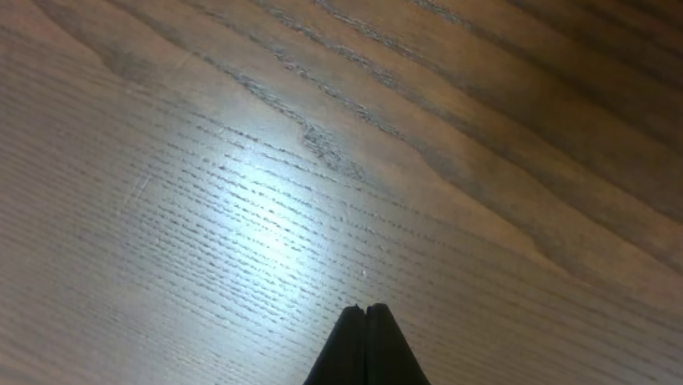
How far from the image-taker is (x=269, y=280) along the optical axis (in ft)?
0.56

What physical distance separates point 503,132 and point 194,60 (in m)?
0.11

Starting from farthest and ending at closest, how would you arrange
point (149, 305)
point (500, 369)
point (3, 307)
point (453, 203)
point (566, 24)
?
point (3, 307)
point (149, 305)
point (500, 369)
point (453, 203)
point (566, 24)

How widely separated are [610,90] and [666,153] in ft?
0.09

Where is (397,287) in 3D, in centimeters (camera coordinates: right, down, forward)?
(2.2, 3.7, 15.9)

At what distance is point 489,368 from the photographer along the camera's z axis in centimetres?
16.4

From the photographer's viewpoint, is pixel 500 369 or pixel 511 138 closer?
pixel 511 138

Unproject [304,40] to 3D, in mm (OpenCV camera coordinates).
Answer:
(-12, -50, 133)

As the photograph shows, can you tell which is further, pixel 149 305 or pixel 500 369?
pixel 149 305

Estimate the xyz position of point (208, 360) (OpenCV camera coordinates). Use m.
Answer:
(-0.063, 0.080, 0.195)

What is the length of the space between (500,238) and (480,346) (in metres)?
0.05

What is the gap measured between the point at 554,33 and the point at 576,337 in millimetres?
112

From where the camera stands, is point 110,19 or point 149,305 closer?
point 110,19

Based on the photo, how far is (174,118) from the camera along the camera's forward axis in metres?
0.15

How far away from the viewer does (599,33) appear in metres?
0.11

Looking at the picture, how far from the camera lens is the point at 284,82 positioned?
139 mm

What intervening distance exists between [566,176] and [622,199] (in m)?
0.02

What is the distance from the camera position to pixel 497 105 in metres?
0.13

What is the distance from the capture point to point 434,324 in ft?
0.53

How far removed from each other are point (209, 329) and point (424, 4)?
0.16 metres

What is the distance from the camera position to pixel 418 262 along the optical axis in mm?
153

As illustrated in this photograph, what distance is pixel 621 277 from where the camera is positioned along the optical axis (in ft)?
0.46

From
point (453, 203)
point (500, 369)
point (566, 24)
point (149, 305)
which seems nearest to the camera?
point (566, 24)
